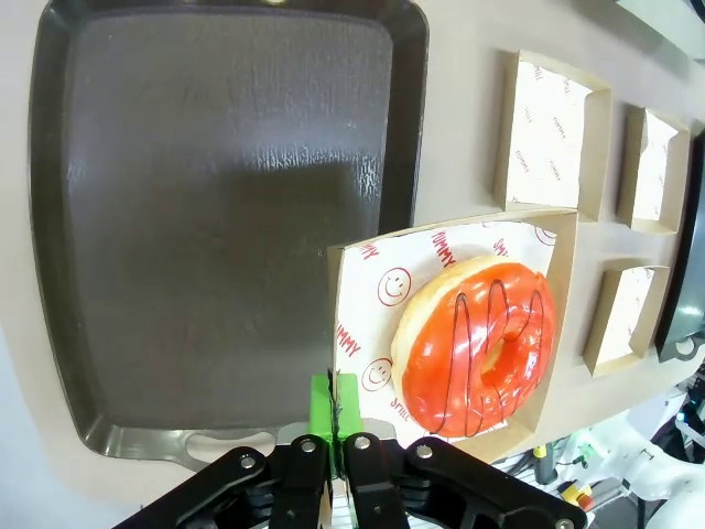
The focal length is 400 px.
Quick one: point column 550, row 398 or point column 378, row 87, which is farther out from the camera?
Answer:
That's point column 550, row 398.
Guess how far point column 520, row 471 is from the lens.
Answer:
Maybe 737 mm.
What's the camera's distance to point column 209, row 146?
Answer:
Depth: 263 mm.
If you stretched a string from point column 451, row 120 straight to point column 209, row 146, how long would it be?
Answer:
Close to 193 mm.
